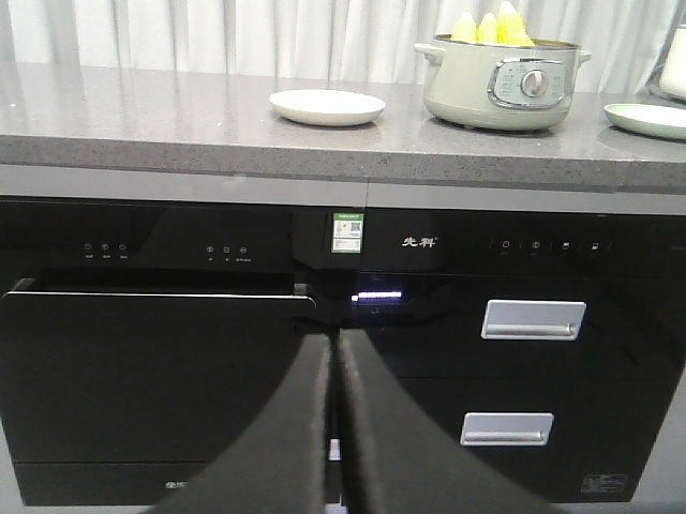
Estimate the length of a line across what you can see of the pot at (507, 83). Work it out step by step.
Actual size ~ 22.8 cm
Edge pixels: (427, 79), (574, 87)
Size in pixels = sqrt((574 - 427)**2 + (87 - 79)**2) = 147 px
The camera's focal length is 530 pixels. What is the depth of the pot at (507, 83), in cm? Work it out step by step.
Distance = focal length * actual size / size in pixels = 530 * 22.8 / 147 = 82.2 cm
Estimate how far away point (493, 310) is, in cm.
86.6
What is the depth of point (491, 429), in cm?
97.8
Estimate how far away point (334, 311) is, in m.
0.851
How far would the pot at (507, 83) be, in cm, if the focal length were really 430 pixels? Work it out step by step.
Distance = focal length * actual size / size in pixels = 430 * 22.8 / 147 = 66.7 cm
